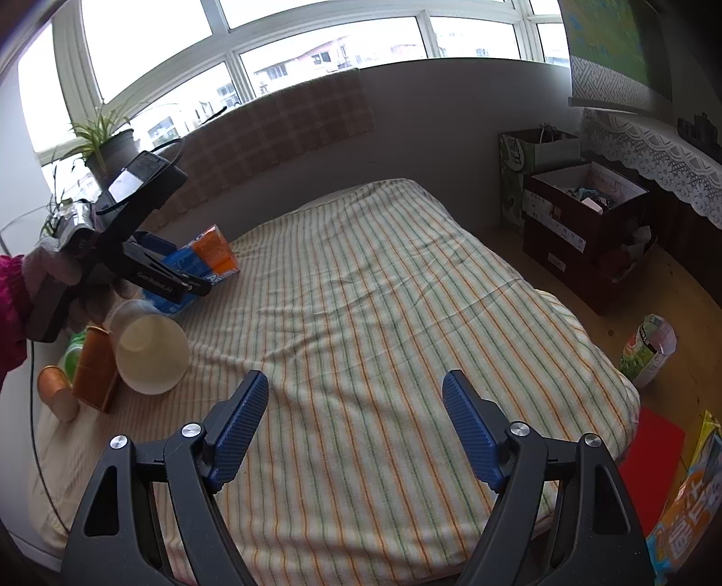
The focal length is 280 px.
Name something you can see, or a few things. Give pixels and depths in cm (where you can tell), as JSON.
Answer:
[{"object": "orange box", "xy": [93, 370]}, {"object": "orange cup", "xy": [59, 392]}, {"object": "white paper cup", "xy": [151, 350], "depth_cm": 18.4}, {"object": "carton", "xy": [650, 352]}, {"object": "striped table cover", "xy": [384, 293], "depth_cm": 21.2}, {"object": "snack bag", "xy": [686, 505]}]

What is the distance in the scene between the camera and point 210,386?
19.4 centimetres

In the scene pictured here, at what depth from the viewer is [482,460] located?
2.71 inches

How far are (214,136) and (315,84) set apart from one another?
185 millimetres

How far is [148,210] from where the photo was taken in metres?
0.165

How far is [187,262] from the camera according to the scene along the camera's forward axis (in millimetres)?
260

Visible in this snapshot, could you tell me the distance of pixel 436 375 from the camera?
15.2 cm

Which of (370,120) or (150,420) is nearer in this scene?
(150,420)

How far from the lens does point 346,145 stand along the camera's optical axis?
43.1cm

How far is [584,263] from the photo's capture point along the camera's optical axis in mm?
364

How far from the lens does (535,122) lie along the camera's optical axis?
1.546ft

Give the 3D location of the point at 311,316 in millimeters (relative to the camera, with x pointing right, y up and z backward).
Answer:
(-35, -13, -214)

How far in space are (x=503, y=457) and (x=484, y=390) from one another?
0.254 feet

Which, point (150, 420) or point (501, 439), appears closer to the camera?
point (501, 439)

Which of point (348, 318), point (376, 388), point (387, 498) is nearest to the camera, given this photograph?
point (387, 498)

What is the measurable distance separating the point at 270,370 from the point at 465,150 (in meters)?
0.557

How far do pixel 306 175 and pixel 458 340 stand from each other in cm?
39.9

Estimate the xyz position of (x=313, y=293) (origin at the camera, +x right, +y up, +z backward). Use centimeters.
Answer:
(-3.6, 0.5, -23.5)
